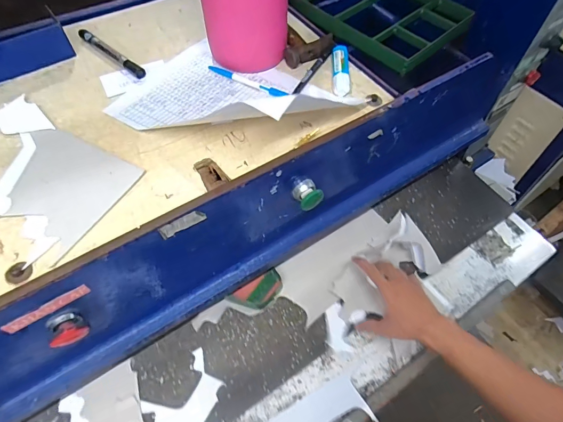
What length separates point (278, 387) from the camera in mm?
596

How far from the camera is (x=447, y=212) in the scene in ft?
2.528

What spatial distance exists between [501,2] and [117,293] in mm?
803

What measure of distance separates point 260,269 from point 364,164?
239 mm

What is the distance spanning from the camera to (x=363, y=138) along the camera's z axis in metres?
0.521

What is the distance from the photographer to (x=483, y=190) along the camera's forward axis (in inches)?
31.77

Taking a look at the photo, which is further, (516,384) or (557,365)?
(557,365)

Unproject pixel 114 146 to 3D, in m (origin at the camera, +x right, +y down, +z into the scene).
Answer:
(-0.205, -0.079, 0.465)

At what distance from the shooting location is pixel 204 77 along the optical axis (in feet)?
1.784

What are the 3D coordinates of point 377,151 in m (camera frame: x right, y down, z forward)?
(0.155, -0.096, 0.578)

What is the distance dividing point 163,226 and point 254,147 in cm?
15.1

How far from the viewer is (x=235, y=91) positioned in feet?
1.730

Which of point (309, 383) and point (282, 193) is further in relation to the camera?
point (309, 383)

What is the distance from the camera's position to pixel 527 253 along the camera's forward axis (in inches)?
29.07

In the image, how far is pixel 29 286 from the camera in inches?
14.03

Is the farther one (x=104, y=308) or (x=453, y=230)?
(x=453, y=230)

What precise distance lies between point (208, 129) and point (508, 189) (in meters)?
1.425

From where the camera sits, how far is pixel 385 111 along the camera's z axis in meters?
0.495

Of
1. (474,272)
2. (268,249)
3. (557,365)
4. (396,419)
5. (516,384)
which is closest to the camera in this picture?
(516,384)

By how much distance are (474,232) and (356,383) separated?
1.273ft

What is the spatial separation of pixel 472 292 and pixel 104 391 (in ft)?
2.173

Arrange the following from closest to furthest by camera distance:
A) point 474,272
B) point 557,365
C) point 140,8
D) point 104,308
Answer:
point 104,308, point 140,8, point 474,272, point 557,365

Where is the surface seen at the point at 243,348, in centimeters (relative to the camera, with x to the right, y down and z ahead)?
(-6.1, 22.7, 61.0)
